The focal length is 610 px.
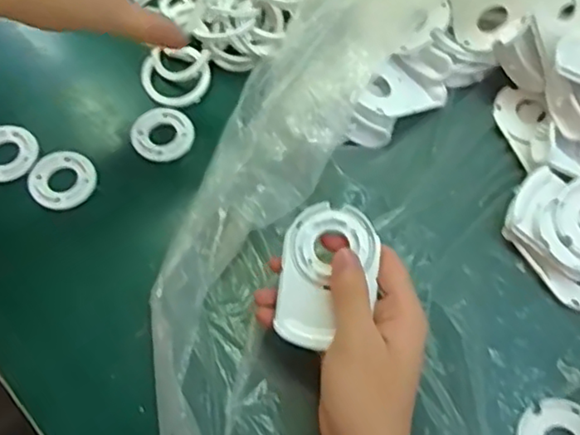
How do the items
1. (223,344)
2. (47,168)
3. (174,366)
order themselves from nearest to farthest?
(174,366) → (223,344) → (47,168)

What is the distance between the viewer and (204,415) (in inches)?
13.98

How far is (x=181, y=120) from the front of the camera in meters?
0.459

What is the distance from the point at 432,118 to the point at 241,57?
0.509ft

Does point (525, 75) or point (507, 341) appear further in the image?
point (525, 75)

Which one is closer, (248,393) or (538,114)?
(248,393)

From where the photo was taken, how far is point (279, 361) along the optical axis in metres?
0.378

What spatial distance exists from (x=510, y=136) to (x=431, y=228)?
102 mm

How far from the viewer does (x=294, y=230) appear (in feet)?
1.210

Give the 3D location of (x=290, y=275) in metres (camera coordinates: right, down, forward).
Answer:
(0.000, 0.035, 0.366)

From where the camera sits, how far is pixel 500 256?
0.426 m

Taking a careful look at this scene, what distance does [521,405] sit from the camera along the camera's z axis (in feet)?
1.267

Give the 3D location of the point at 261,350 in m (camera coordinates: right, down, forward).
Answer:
(-0.017, 0.082, 0.378)

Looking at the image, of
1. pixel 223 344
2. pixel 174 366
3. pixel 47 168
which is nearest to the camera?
pixel 174 366

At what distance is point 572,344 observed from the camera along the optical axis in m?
0.405

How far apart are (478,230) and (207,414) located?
0.225 metres

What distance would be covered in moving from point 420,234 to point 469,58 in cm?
14.6

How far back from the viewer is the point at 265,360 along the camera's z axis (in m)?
0.376

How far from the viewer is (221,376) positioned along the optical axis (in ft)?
1.228

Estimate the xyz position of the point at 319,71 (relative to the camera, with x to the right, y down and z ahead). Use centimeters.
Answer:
(2.1, -10.3, 43.4)

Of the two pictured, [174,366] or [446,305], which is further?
[446,305]

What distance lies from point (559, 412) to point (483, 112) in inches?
8.86

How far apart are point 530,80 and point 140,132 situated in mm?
293
